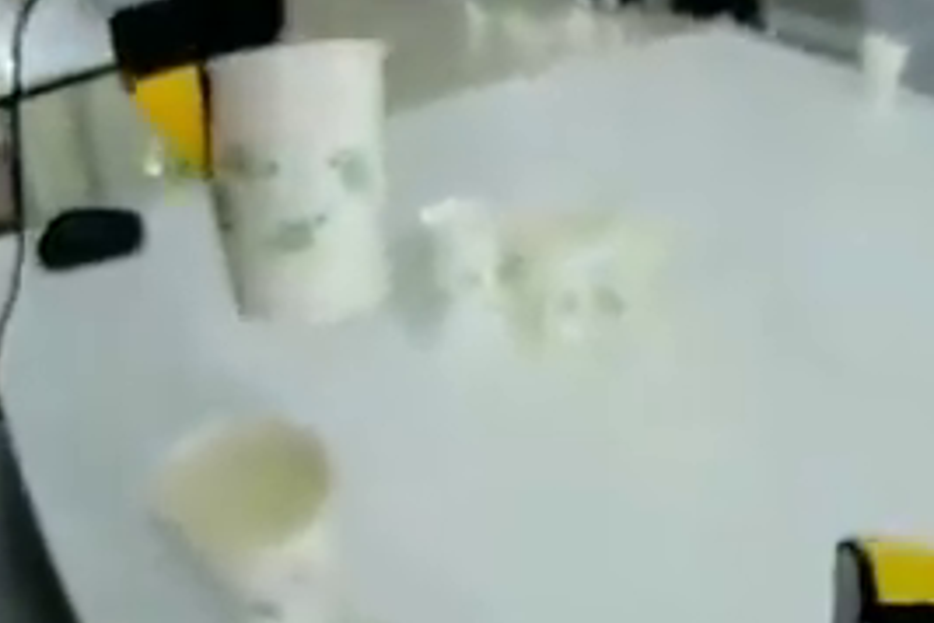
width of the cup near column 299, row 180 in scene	7.3 cm
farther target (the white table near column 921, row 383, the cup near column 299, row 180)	the white table
